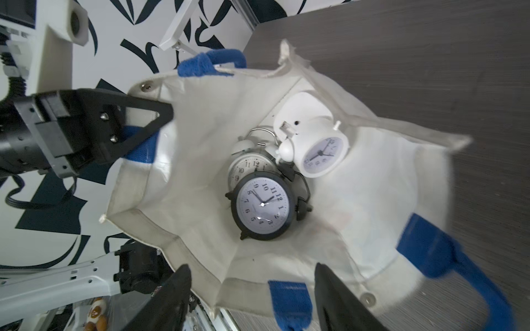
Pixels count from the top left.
Q: hand right of the white alarm clock at (321, 150)? Write 1 for yes and 0 for no.
A: 0
Q: In the camera's frame, what displacement brings the white alarm clock at (321, 150) to where the black-rimmed alarm clock at (262, 204) is? Give left/right, up/down and forward/back. [cm] No need to be exact.
A: Left by 7 centimetres, down by 7 centimetres, forward by 5 centimetres.
